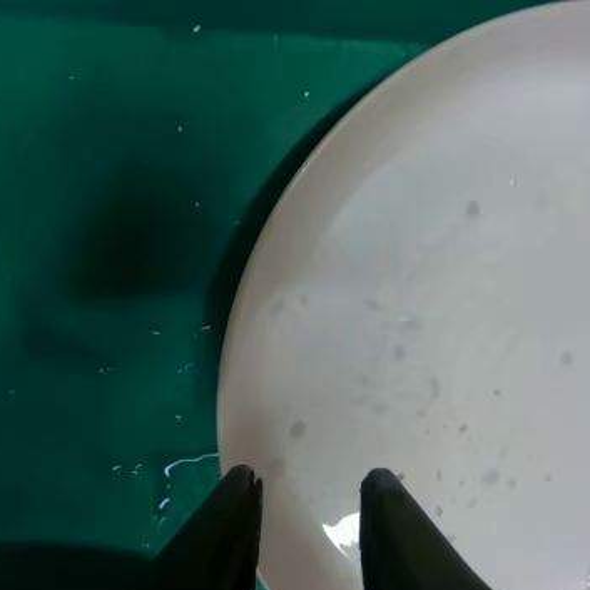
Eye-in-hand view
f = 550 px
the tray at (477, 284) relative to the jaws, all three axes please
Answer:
Shift 4.6 cm right, 1.1 cm up and 6.5 cm forward.
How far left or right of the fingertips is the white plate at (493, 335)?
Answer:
Should be 5.2 cm right.
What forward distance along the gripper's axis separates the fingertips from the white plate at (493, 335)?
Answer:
Roughly 6.2 cm ahead of the tips.
